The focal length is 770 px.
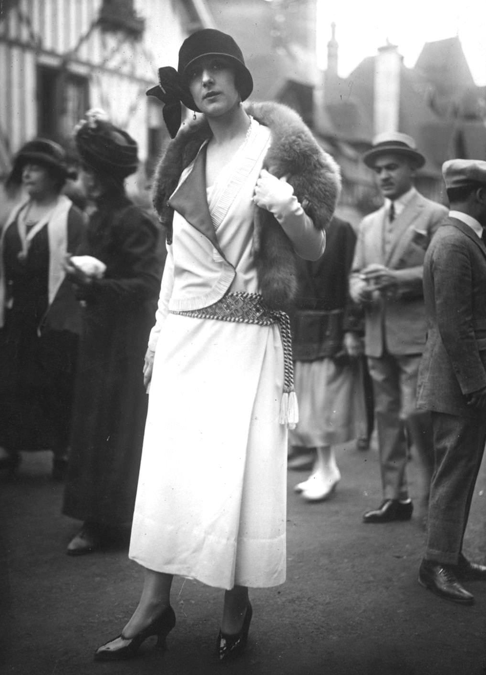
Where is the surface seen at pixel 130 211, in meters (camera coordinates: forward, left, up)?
(4.05, 0.59, 0.66)

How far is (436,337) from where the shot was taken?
3.52 m

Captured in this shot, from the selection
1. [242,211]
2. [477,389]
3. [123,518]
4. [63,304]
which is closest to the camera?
[242,211]

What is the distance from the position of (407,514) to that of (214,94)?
2783mm

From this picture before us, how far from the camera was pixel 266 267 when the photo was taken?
109 inches

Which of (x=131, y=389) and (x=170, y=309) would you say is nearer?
(x=170, y=309)

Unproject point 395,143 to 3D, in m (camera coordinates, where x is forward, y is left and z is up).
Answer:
(4.57, -0.90, 1.15)

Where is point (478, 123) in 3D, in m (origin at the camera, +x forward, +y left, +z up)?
(20.93, -6.39, 5.80)

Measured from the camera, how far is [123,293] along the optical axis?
12.8 feet

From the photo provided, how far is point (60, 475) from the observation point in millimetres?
5231

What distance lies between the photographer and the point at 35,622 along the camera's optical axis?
9.81ft

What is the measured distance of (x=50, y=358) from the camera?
5.18 meters

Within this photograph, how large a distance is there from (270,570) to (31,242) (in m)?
3.21

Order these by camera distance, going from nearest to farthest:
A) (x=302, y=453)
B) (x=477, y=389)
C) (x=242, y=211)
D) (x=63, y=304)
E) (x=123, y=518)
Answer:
(x=242, y=211) < (x=477, y=389) < (x=123, y=518) < (x=63, y=304) < (x=302, y=453)

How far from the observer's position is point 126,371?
157 inches

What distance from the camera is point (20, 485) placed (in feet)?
16.6

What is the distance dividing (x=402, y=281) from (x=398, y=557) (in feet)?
5.09

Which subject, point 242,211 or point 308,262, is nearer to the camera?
point 242,211

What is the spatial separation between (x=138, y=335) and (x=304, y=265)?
1.50 m

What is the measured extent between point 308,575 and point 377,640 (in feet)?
2.25

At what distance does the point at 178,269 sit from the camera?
290 centimetres

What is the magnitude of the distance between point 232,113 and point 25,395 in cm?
315

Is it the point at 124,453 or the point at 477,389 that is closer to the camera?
the point at 477,389
